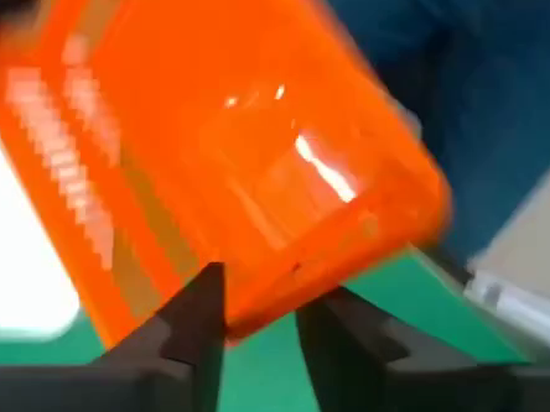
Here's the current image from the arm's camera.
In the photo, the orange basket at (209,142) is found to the left of the gripper.
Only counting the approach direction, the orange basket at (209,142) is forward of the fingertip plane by 3 in.
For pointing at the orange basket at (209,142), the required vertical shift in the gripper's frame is up.
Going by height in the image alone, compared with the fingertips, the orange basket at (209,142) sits higher.
